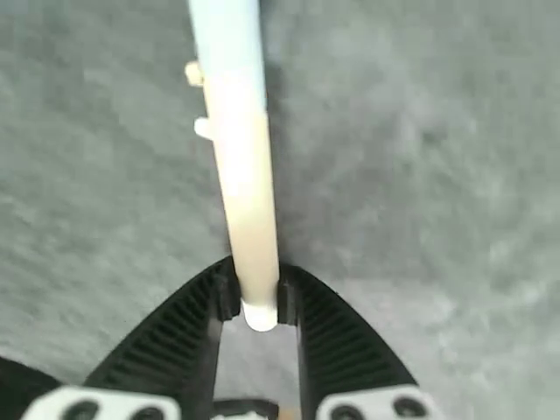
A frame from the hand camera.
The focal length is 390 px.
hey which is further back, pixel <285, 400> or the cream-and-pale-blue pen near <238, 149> Pixel <285, 400>.
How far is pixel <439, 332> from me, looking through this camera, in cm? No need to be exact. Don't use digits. Fourteen centimetres.
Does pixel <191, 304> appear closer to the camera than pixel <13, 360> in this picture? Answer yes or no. Yes.
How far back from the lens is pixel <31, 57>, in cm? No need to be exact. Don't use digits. Eight centimetres.
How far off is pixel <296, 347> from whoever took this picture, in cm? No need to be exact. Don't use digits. Fifteen centimetres.
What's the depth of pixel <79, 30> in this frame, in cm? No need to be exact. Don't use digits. Eight centimetres.
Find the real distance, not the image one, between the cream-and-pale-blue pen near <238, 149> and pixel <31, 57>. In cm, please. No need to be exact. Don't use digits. Five centimetres.
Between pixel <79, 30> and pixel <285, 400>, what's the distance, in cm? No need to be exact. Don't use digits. Fifteen centimetres.
